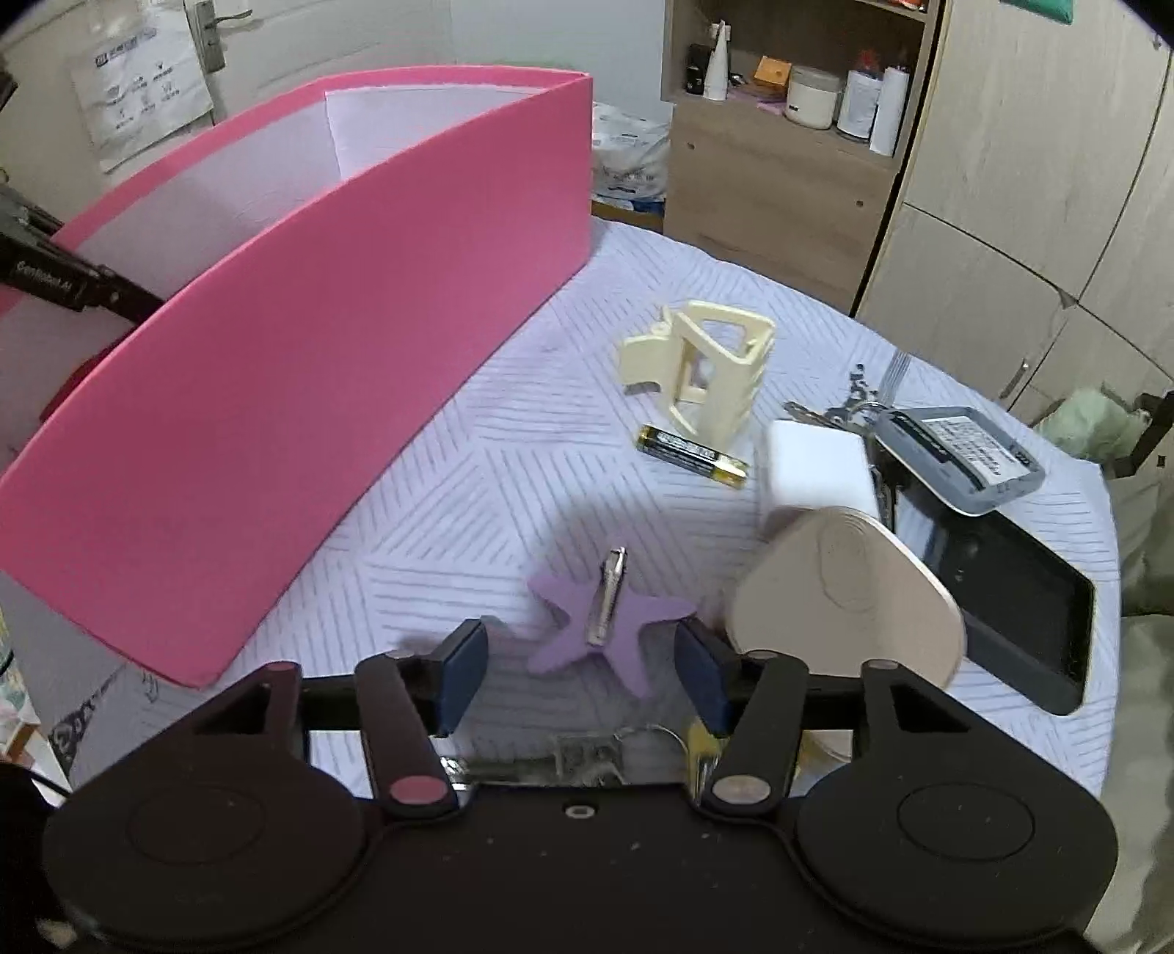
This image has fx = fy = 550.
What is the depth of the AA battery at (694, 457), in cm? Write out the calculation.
True size ≈ 4.5 cm
Opposite edges: (637, 435), (747, 478)
Size in pixels = √((747 - 637)² + (478 - 435)²) = 118 px
Depth = focal length · true size / size in pixels = 550 · 4.5 / 118 = 21.0 cm
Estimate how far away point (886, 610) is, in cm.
14.8
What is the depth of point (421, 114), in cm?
25.0
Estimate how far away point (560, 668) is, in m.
0.166
